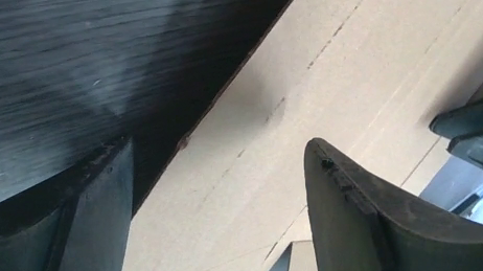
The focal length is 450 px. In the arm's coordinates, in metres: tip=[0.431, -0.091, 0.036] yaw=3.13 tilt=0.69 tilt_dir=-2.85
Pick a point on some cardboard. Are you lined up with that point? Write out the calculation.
Cardboard: at (377, 52)
Where the gripper would land, going straight down: (213, 134)
Gap right in the image ≈ 0.102 m
Gap up in the image ≈ -0.016 m (measured parallel to the ground, though from here the point appears above the landing spot)
Image right, in the arm's axes = (cos(yaw), sin(yaw)) = (cos(3.13), sin(3.13)) = (-1.000, 0.012)
Image up, in the arm's axes = (-sin(yaw), cos(yaw)) = (-0.012, -1.000)
Move = gap right * image right + gap up * image up = 0.102 * (-1.000, 0.012) + (-0.016) * (-0.012, -1.000) = (-0.102, 0.017) m
New position = tip + move = (0.431, -0.091) + (-0.102, 0.017) = (0.329, -0.074) m
Distance to move = sqrt((-0.102)^2 + 0.017^2) = 0.103 m
Lined up (within 0.02 m)? 0.103 >= 0.02, so no
